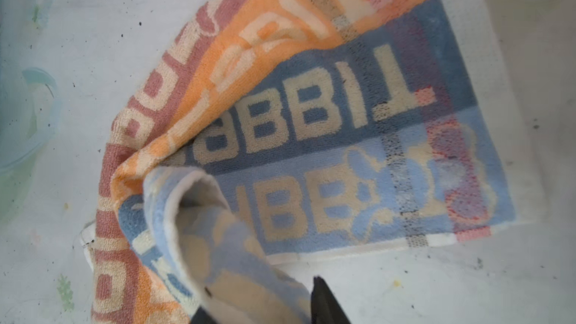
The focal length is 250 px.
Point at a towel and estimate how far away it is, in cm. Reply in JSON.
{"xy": [328, 92], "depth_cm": 16.6}
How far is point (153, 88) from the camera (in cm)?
18.5
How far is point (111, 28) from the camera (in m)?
0.224
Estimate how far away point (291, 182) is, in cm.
17.7
